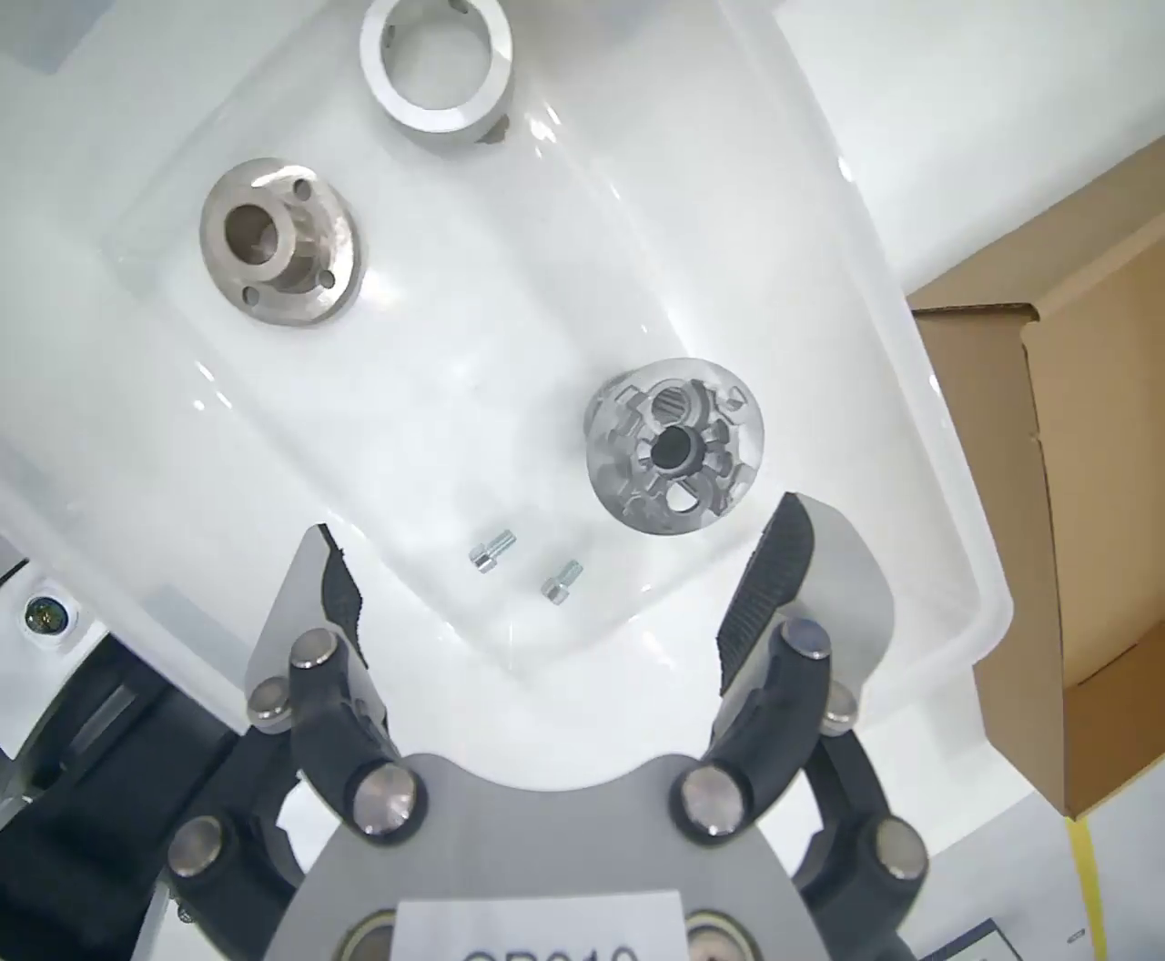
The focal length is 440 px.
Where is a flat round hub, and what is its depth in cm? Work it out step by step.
Position in the image: (313, 232)
Endpoints: (281, 158), (281, 325)
Apparent size = 325 − 158 = 167 px
Actual size ≈ 6.1 cm
Depth = focal length × actual size ÷ apparent size = 440 × 6.1 ÷ 167 = 16.1 cm
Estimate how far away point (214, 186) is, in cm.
15.6
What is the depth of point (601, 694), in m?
0.25
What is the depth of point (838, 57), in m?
0.16
